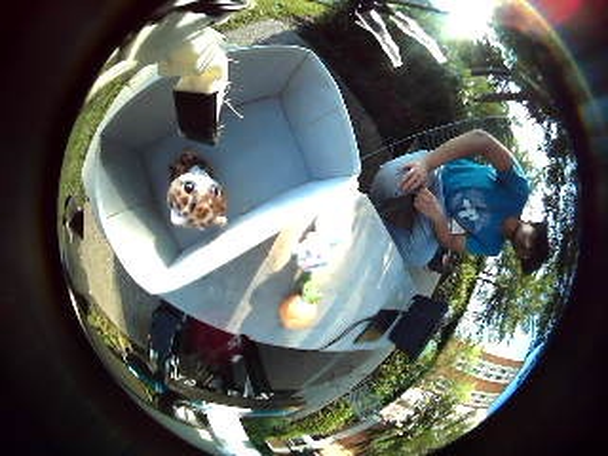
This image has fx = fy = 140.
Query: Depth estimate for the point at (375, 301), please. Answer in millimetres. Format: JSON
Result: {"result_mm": 577}
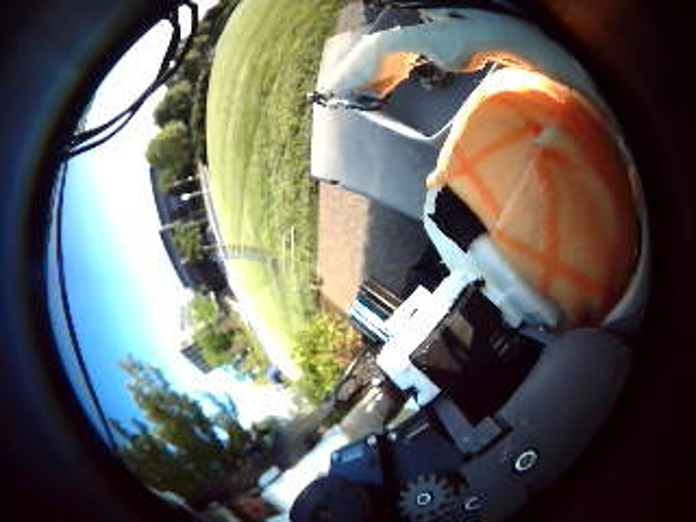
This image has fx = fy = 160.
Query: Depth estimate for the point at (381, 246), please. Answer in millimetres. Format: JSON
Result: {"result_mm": 1227}
